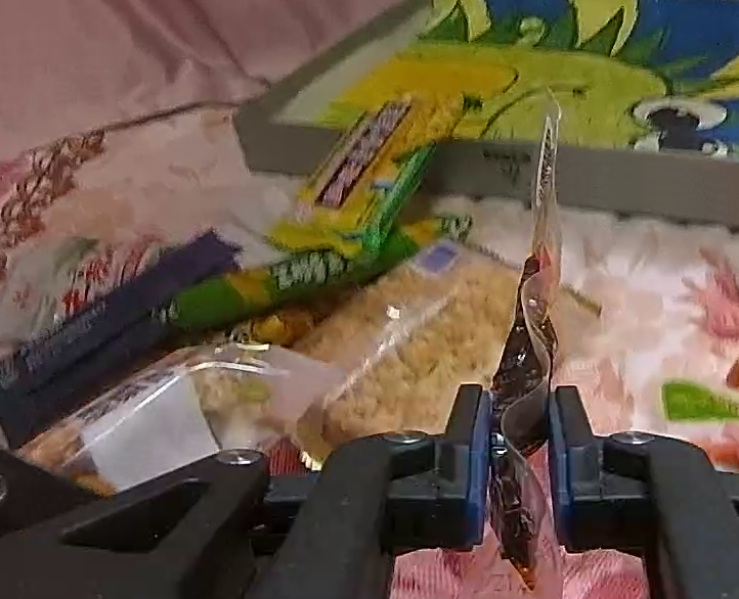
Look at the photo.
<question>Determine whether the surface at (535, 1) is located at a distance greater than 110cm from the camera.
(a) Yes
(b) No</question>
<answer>b</answer>
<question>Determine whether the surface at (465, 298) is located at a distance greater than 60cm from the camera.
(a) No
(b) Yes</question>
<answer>a</answer>
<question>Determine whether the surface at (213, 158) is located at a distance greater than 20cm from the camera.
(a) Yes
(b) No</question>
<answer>a</answer>
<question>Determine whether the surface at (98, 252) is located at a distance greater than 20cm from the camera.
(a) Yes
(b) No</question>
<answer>a</answer>
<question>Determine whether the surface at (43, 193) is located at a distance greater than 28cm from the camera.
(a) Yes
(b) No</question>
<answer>a</answer>
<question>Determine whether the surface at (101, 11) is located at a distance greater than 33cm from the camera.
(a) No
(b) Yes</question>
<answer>b</answer>
